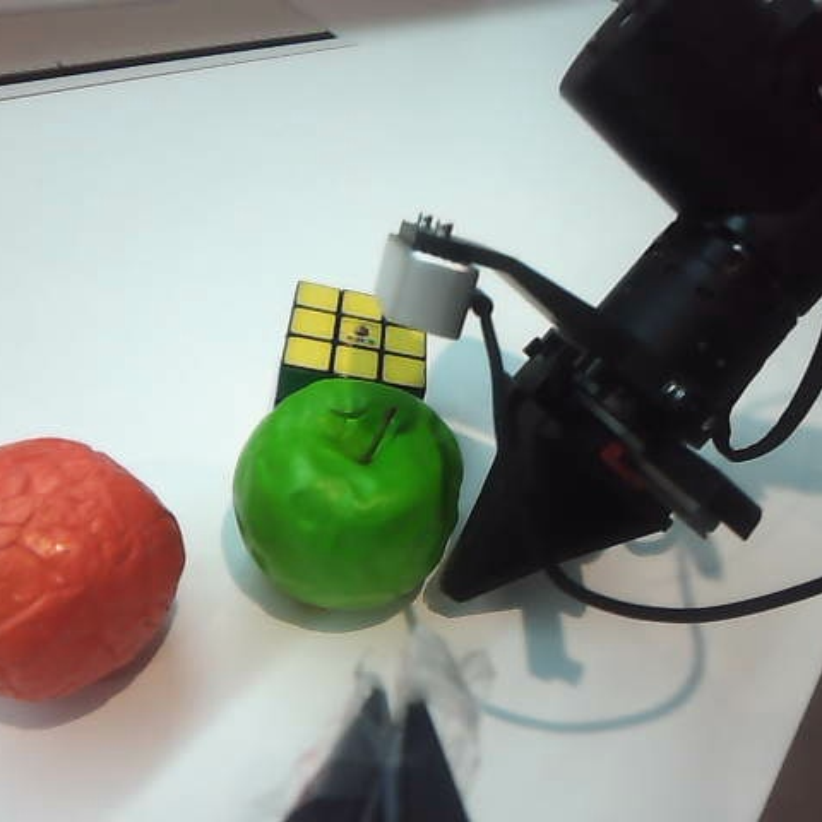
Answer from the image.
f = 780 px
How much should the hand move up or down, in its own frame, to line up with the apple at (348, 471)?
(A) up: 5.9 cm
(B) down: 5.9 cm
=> (B) down: 5.9 cm
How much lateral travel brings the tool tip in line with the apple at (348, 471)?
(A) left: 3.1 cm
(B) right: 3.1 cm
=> (A) left: 3.1 cm
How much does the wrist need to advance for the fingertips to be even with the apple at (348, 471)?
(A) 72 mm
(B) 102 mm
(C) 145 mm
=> (C) 145 mm
